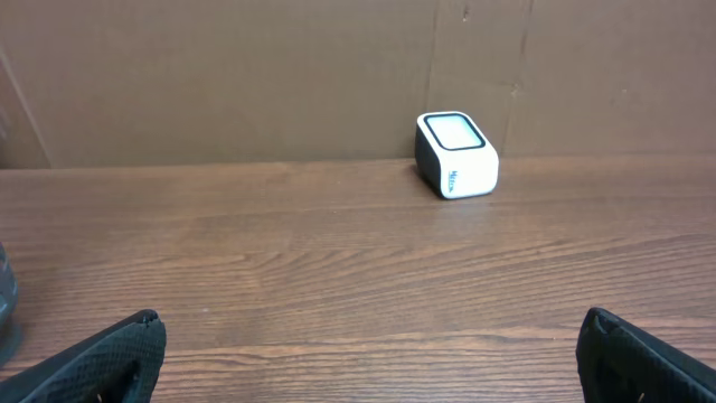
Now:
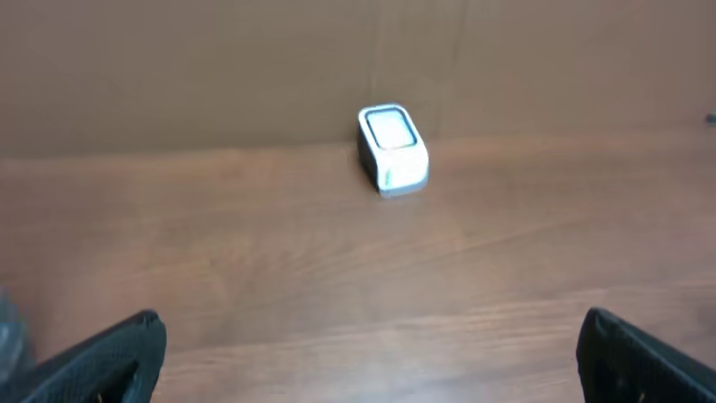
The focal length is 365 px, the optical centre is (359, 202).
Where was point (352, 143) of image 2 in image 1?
[410, 157]
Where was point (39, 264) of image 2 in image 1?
[65, 251]
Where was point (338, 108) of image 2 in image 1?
[394, 118]
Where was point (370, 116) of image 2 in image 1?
[430, 120]
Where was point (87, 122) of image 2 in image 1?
[142, 129]
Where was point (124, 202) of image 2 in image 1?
[164, 201]
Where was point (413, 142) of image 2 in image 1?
[480, 144]
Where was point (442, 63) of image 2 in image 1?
[506, 68]
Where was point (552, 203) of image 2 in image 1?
[657, 215]
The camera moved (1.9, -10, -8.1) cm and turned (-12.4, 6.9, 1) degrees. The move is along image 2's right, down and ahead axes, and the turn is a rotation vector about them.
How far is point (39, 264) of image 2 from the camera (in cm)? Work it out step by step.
In image 1: (65, 251)
Lens distortion: small
With the camera's turn undone = (65, 251) rotated by (12.4, -6.9, -1) degrees = (-13, 179)
Shift in y = 179 - 264 = -85 px
Pixels from centre = 179 - 202 = -23 px
Depth = (focal length · move down - pixels from centre · move ahead) / shift = (365 · (-10) - (-23) · (-8.1)) / (-85) = (-3650 - 186.3) / (-85) = -3836.3 / (-85) = 45.1 cm
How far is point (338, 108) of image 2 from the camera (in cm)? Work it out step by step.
In image 1: (394, 118)
Lens distortion: small
With the camera's turn undone = (394, 118) rotated by (12.4, -6.9, -1) degrees = (348, 29)
Shift in y = 29 - 108 = -79 px
Pixels from centre = 29 - 202 = -173 px
Depth = (focal length · move down - pixels from centre · move ahead) / shift = (365 · (-10) - (-173) · (-8.1)) / (-79) = (-3650 - 1401.3) / (-79) = -5051.3 / (-79) = 63.9 cm
